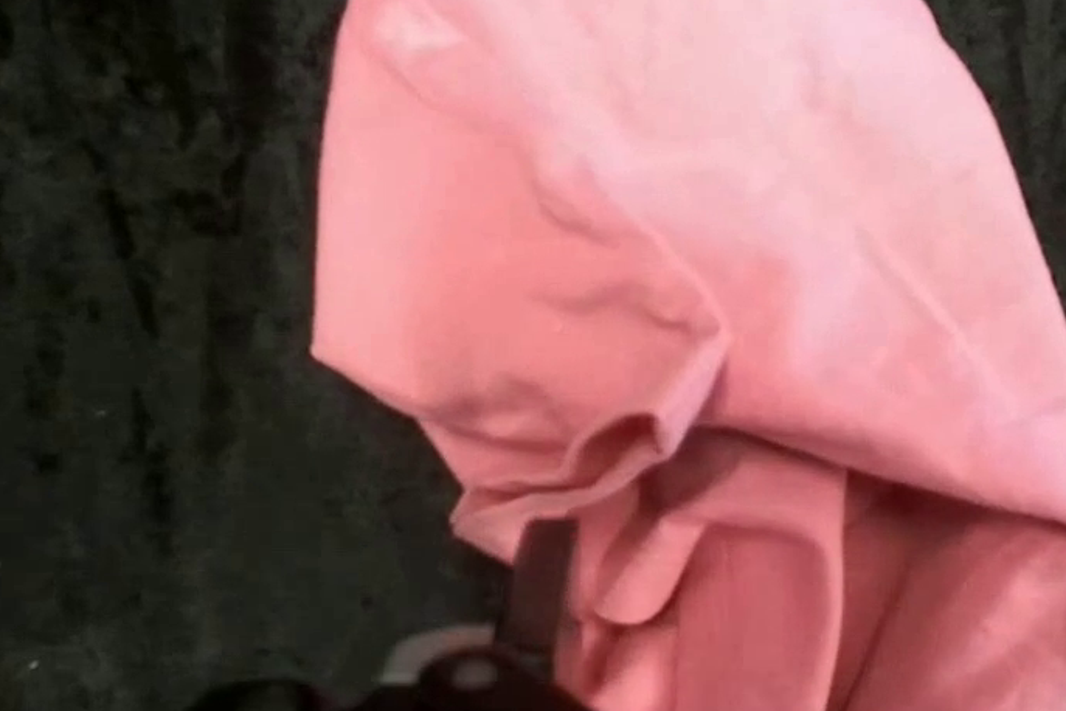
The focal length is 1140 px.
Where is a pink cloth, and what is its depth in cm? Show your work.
Position in the image: (702, 180)
Edge pixels: (434, 448), (1043, 257)
Size in the image = sqrt((1043 - 434)^2 + (448 - 257)^2) = 638 px
Physical size: about 13.1 cm
Depth = focal length * physical size / size in the image = 1140 * 13.1 / 638 = 23.4 cm
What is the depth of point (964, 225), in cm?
22.5
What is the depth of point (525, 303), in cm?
21.6
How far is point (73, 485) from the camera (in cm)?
24.7
